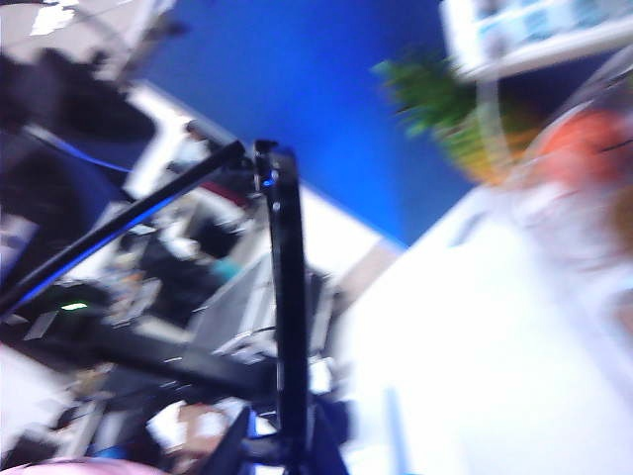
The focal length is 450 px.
The point at (223, 65) lies at roughly 53.2cm from the camera.
The distance from the point at (291, 107) to the point at (207, 282) is 321.8cm.
The point at (214, 129) appears at a camera distance of 57.9cm.
Comparing the point at (207, 282) with the point at (331, 331), the nearer to the camera is the point at (331, 331).
The distance between the camera and the point at (200, 205) comes out to 493.9cm.
Between the point at (291, 107) and the point at (586, 378), the one lying at greater depth is the point at (291, 107).
